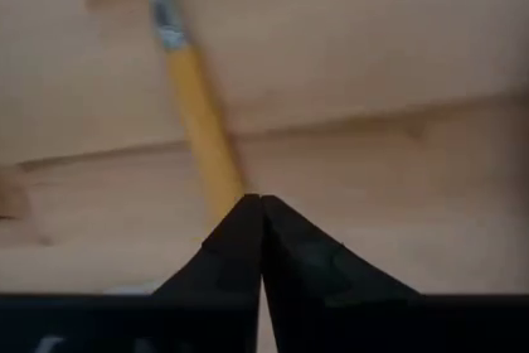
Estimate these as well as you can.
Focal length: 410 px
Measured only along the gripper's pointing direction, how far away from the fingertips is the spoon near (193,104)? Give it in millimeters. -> 65
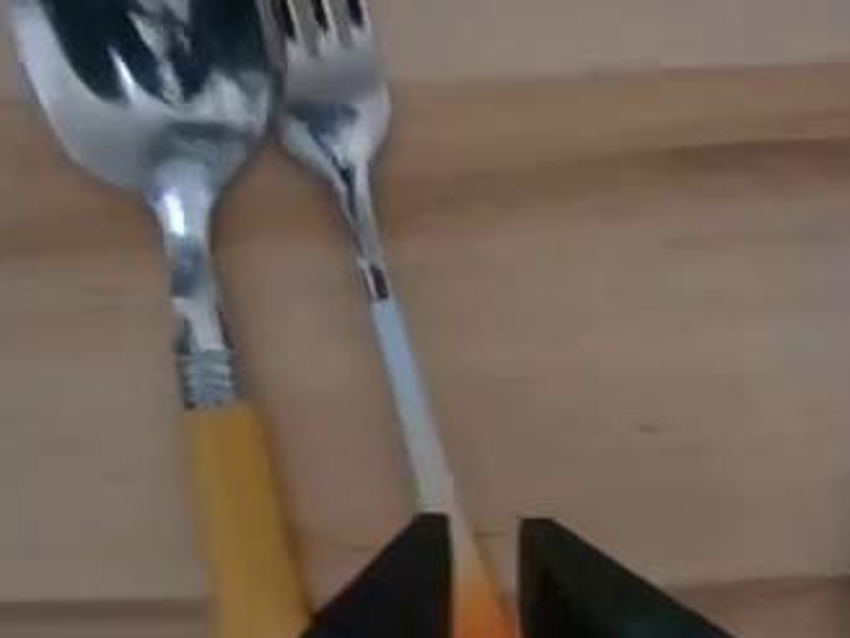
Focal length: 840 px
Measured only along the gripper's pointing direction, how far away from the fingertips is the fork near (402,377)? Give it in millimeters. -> 43
